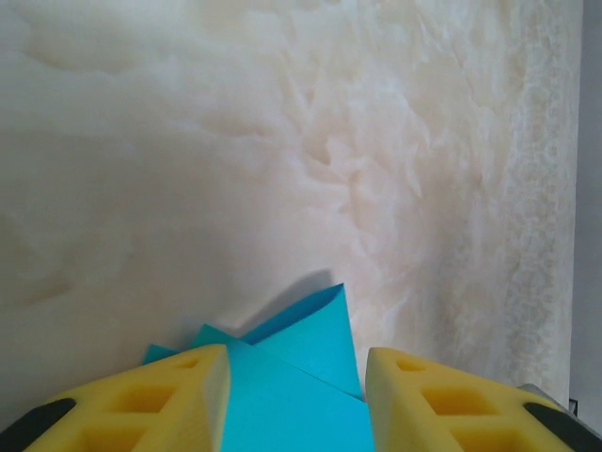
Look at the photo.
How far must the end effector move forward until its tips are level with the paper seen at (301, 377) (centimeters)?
~1.5 cm

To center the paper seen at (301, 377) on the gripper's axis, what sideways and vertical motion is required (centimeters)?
right 0.1 cm; down 2.2 cm

